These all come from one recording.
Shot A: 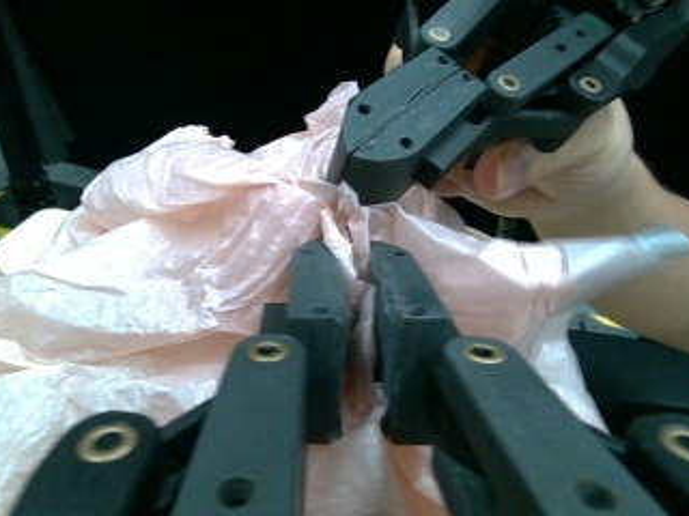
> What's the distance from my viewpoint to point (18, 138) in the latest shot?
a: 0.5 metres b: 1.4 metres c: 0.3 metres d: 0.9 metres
b
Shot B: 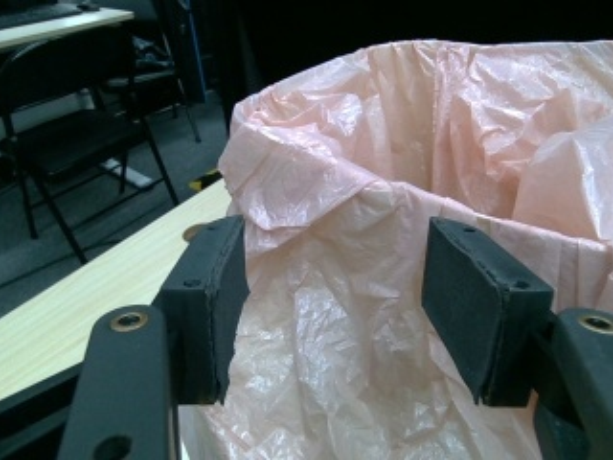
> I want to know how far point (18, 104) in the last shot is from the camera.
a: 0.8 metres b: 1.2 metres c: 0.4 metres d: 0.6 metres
b
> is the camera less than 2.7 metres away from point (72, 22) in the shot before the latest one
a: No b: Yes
b
